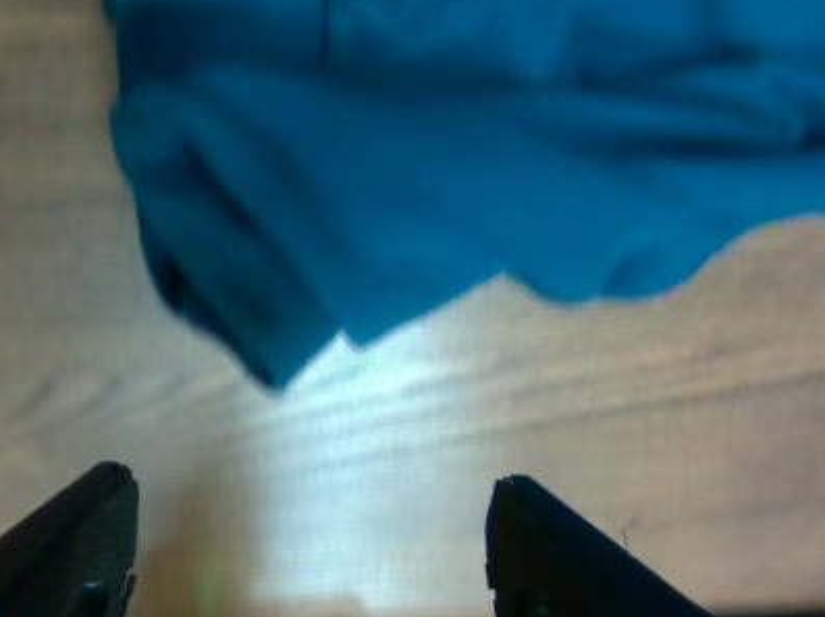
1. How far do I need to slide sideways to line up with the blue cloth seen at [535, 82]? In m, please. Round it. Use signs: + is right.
+0.08
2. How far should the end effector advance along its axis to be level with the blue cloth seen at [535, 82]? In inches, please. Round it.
8
